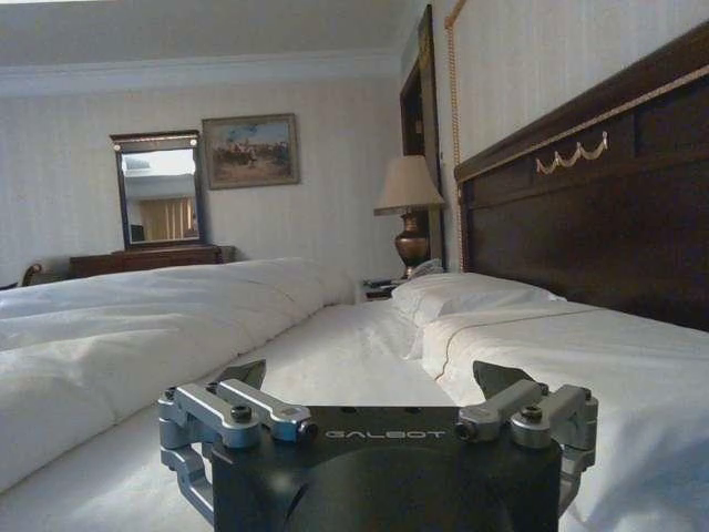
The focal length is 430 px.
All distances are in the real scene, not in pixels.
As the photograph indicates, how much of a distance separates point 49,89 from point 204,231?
68.74 inches

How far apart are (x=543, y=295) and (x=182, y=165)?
129.88 inches

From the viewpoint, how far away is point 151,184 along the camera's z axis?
12.158ft

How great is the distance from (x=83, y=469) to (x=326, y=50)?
375.7 cm

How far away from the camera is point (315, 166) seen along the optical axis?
379.0 cm

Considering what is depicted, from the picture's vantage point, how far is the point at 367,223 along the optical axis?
3.840 meters

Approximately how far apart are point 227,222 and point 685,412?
367.7 centimetres

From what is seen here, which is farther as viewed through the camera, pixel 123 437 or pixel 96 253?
pixel 96 253

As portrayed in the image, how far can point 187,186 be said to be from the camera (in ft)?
12.222

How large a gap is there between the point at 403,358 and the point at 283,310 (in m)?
0.496

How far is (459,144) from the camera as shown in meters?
2.244

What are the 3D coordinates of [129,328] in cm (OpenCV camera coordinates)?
(-43.2, 11.7, 86.0)

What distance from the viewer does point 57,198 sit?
3.709 m

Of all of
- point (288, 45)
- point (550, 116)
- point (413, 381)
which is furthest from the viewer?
point (288, 45)

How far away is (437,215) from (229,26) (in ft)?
6.784

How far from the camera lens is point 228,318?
1.124 meters

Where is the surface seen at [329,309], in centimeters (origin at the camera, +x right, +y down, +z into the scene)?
(-7.5, 17.0, 184.1)

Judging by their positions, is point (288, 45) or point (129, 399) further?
point (288, 45)

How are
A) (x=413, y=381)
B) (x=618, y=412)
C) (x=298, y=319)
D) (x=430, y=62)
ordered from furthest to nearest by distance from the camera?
(x=430, y=62), (x=298, y=319), (x=413, y=381), (x=618, y=412)

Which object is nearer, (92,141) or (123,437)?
(123,437)

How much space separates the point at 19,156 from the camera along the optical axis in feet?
12.051

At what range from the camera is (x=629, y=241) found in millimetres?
952

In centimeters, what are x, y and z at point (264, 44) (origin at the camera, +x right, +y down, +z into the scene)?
(-67.1, -182.0, 350.4)
